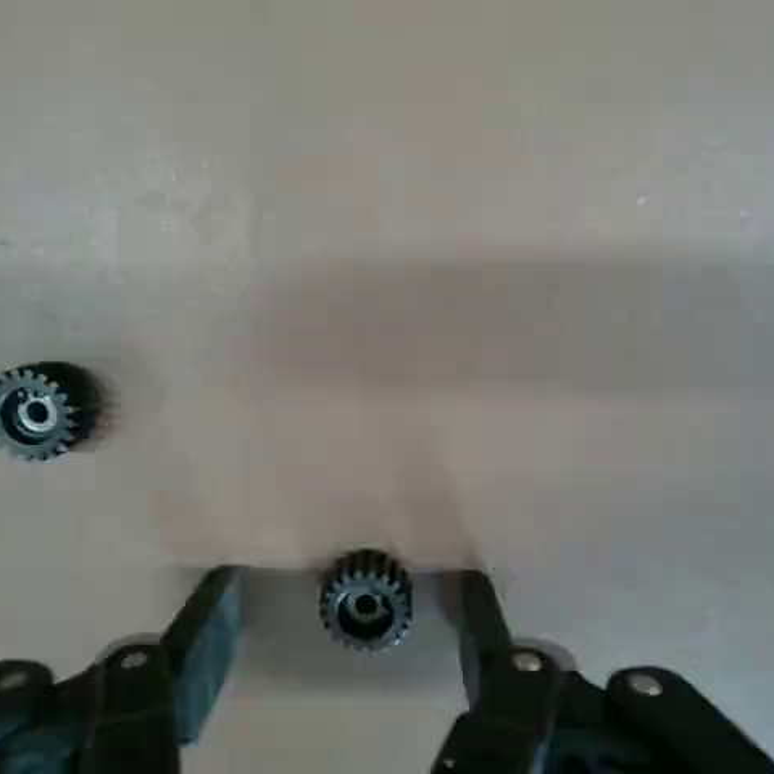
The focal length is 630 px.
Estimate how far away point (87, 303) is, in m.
0.145
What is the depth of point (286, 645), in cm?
16.0
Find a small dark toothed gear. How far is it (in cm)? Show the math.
Position in the image: (366, 589)
Edges: (366, 549), (366, 650)
Span in the image = 650 - 549 = 101 px
Physical span ≈ 2.3 cm
Depth = focal length · physical span / span in the image = 630 · 2.3 / 101 = 14.3 cm
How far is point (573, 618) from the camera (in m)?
0.155
